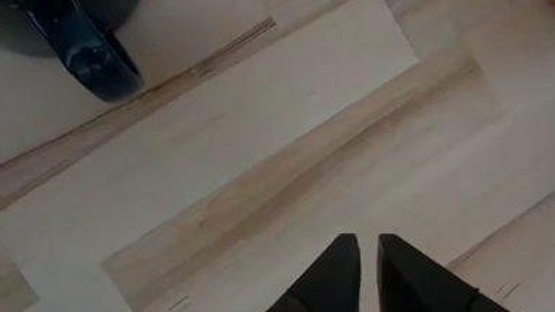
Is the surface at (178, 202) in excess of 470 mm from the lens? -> no
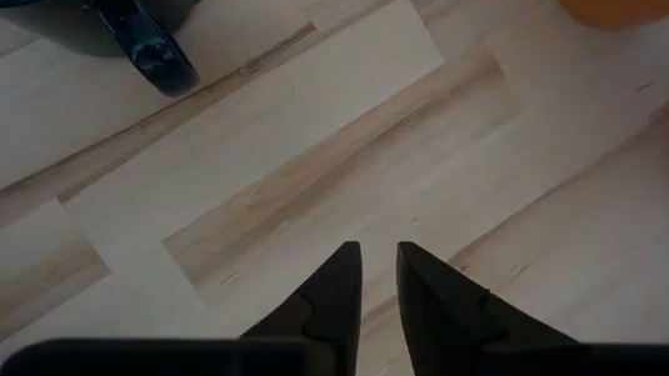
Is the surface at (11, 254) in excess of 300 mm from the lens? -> no
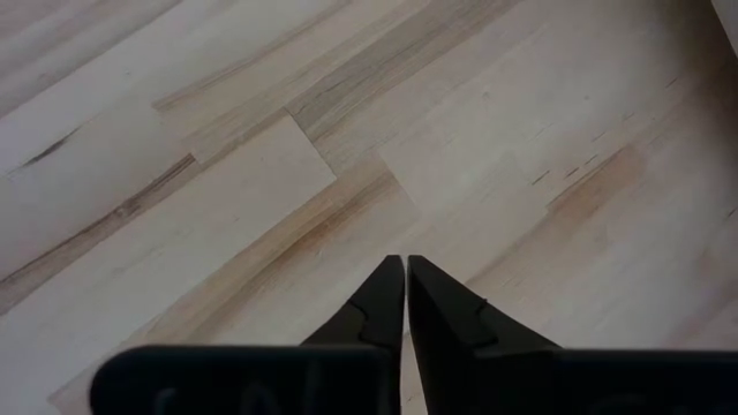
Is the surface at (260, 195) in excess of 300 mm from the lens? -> no
